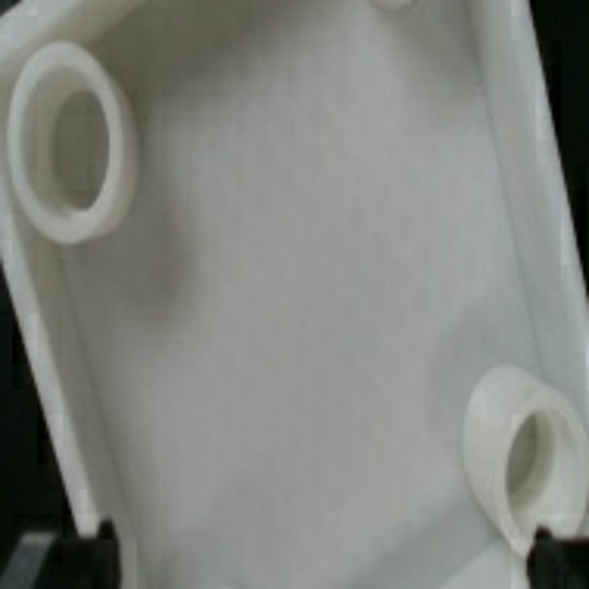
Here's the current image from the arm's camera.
Input: What's the camera depth reading for pixel (35, 60)? (in cm)
Output: 14.8 centimeters from the camera.
Input: Give me the range from the camera to pixel (422, 565). (in cm)
Output: 19.1 centimeters from the camera.
Input: What's the z-distance of pixel (76, 359) from the camera? (in cm)
Output: About 16.8 centimeters from the camera.
Input: What distance is pixel (540, 509) from the camera at? (in cm)
Output: Depth: 17.7 centimeters.
Input: Report the depth value at pixel (38, 459). (in cm)
Output: Estimated at 17.6 centimeters.
